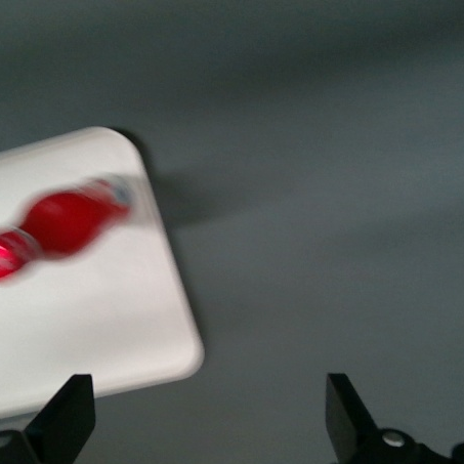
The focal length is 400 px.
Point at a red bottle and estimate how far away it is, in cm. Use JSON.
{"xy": [62, 220], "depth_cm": 26.7}
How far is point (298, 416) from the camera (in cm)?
45.0
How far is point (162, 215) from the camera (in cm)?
38.4
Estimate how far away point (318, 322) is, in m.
0.415
